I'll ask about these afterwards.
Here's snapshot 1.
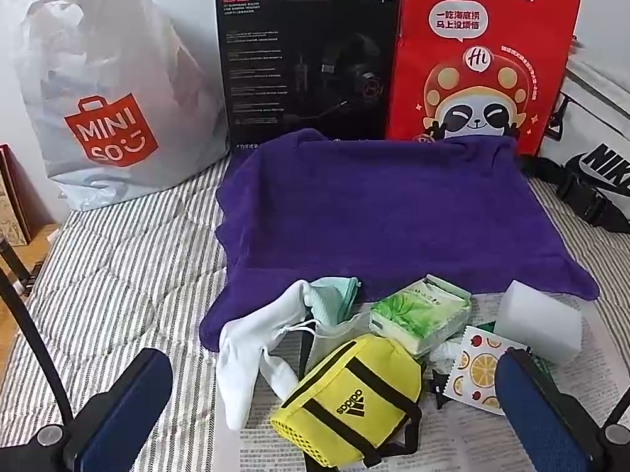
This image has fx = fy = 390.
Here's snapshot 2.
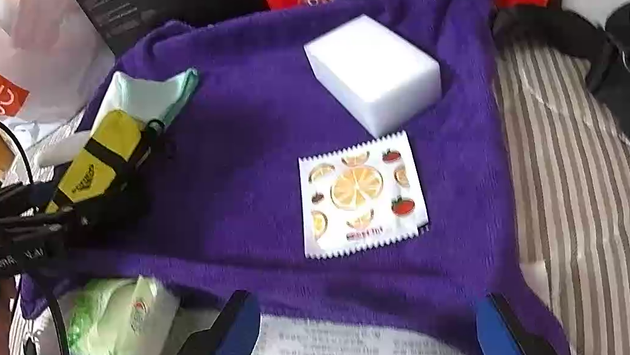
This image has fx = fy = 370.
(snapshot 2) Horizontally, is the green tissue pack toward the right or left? left
